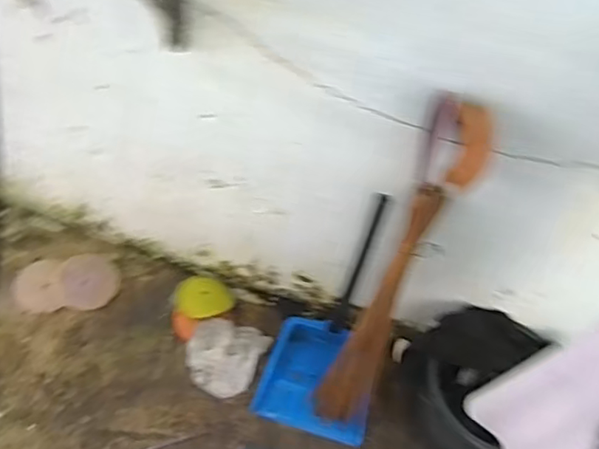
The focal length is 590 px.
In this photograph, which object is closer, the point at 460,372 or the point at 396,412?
the point at 460,372

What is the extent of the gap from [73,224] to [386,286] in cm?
92.4

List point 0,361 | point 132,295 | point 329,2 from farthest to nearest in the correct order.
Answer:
point 132,295 → point 0,361 → point 329,2

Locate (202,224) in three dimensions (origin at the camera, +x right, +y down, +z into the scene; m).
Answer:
(-0.232, 0.001, 1.391)

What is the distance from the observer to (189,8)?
900 millimetres

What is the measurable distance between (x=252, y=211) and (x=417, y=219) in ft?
1.270

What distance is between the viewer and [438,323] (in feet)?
4.417

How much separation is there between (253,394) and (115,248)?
542mm

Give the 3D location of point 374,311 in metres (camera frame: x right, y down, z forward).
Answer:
(0.152, 0.177, 1.194)

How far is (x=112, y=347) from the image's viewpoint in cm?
143.4

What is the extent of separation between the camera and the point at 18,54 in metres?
1.108

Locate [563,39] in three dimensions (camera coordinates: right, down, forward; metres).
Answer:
(0.377, -0.264, 0.834)

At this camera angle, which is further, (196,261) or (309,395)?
(196,261)

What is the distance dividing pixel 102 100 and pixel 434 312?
867mm

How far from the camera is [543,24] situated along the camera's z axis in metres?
0.836

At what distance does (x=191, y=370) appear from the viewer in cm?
140.9

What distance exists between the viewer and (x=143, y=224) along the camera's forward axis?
1.486m

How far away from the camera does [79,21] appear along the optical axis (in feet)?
3.341

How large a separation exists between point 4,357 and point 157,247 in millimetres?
442

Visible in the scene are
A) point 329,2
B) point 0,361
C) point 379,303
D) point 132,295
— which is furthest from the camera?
point 132,295

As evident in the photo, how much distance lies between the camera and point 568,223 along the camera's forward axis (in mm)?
1060

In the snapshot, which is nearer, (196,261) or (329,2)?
(329,2)

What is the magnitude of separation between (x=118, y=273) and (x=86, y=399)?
1.065 ft
